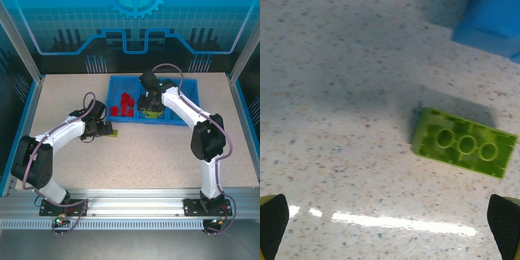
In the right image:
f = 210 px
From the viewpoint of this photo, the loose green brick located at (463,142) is 0.144 m away.
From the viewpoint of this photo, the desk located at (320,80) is 0.144 m away.
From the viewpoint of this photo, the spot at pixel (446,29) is 0.150 m away.
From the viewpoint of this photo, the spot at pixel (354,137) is 0.151 m away.
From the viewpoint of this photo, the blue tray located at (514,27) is 0.099 m away.
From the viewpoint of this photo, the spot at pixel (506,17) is 0.097 m away.
